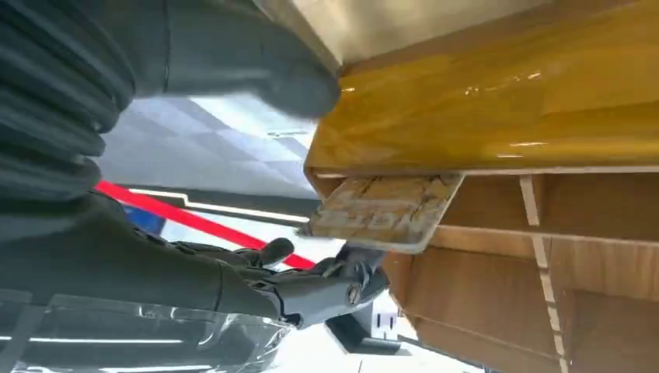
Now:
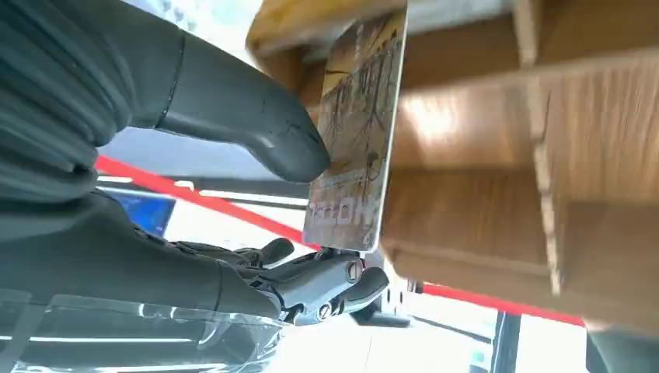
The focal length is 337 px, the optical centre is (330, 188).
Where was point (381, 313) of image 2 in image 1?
[370, 338]
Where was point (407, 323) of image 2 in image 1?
[397, 348]
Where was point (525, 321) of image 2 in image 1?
hidden
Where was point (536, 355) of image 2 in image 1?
out of view
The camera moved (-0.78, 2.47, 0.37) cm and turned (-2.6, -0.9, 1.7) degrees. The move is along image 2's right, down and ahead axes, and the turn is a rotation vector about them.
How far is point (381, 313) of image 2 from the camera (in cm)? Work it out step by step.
In image 1: (370, 338)
Lens distortion: small
With the camera's turn undone = (370, 338) rotated by (2.6, 0.9, -1.7) degrees = (379, 319)
Parallax in y = 319 - 313 = 6 px, too small to triangulate
Depth: about 117.9 cm
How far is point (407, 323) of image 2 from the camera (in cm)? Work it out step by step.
In image 1: (397, 348)
Lens distortion: small
With the camera's turn undone = (397, 348) rotated by (2.6, 0.9, -1.7) degrees = (406, 328)
Parallax in y = 328 - 323 = 5 px, too small to triangulate
Depth: about 131.0 cm
